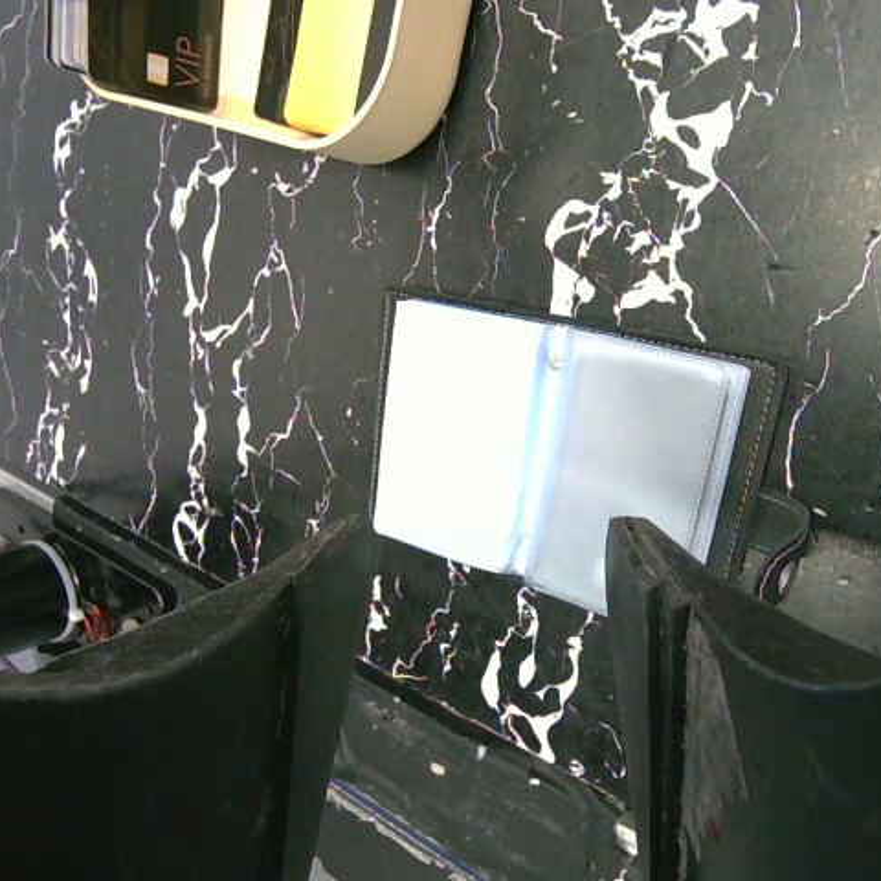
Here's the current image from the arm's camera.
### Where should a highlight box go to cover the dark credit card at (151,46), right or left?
left

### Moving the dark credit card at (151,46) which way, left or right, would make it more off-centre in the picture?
left

